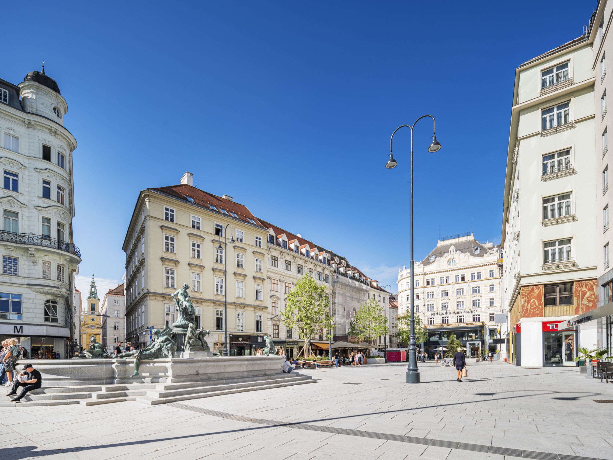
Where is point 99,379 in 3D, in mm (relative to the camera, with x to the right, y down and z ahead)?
(-6714, 4825, 13521)

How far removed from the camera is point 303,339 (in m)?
53.4

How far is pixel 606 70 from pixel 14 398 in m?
32.5

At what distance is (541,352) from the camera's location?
98.7 feet

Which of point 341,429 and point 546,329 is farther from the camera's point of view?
point 546,329

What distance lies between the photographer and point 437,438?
26.0 ft

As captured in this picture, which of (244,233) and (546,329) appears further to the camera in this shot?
(244,233)

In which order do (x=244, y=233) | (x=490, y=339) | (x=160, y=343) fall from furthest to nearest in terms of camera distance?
(x=490, y=339)
(x=244, y=233)
(x=160, y=343)

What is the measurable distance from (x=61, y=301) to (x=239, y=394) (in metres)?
25.3

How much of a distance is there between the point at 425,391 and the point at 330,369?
61.1 feet

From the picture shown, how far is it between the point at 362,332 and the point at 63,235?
145 ft

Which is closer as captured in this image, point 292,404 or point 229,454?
point 229,454

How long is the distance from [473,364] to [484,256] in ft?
115

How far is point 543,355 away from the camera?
30094 mm

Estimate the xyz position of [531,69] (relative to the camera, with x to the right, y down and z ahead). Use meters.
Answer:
(16.89, -12.07, 32.17)

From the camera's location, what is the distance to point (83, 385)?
42.7 feet

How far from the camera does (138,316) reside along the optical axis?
4347 cm

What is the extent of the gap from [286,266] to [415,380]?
37699mm

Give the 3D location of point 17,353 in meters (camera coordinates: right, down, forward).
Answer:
(-10.22, 4.38, 14.67)

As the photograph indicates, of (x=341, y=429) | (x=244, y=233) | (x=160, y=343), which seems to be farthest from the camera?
(x=244, y=233)

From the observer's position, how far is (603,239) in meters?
26.1

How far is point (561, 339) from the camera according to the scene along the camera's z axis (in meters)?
29.7

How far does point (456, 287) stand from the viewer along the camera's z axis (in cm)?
7843
